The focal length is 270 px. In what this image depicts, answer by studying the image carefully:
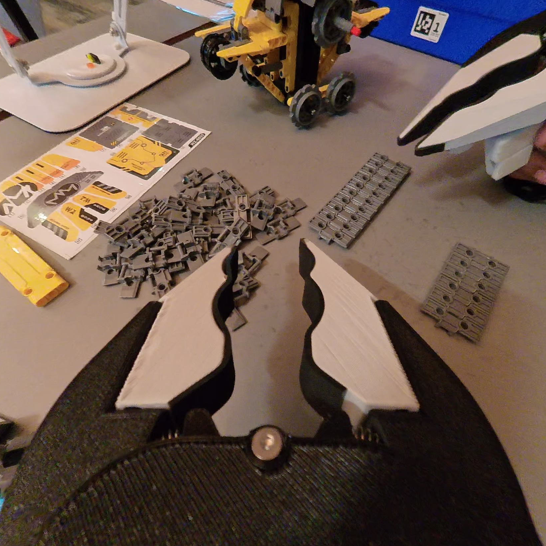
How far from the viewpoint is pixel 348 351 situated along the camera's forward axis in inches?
2.99

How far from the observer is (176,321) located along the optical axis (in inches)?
3.36

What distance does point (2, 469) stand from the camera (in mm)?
125

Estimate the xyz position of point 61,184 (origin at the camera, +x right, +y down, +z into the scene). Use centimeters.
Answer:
(-19.8, -8.2, 25.1)

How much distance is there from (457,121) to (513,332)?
142 mm

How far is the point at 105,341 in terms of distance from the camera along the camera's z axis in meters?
0.176

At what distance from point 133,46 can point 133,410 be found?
517mm

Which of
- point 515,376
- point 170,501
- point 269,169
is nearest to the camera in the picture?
point 170,501

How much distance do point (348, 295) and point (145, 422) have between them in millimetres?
72

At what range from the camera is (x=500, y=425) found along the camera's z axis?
15.2cm

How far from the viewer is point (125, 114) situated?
0.311 meters

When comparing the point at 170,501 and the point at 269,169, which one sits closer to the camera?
the point at 170,501

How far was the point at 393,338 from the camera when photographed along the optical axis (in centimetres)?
8.0

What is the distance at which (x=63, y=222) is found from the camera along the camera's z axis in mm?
227

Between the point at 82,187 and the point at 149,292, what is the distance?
140 millimetres

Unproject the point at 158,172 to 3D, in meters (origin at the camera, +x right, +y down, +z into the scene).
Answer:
(-0.111, -0.097, 0.261)

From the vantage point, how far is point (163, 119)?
30.6cm

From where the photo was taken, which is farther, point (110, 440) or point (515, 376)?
point (515, 376)

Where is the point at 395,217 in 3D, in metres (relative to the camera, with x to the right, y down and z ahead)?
(0.107, -0.048, 0.232)

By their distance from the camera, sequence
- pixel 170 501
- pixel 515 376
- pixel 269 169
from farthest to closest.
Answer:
1. pixel 269 169
2. pixel 515 376
3. pixel 170 501

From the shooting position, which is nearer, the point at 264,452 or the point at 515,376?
the point at 264,452

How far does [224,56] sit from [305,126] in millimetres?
106

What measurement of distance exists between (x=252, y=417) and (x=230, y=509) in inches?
4.72
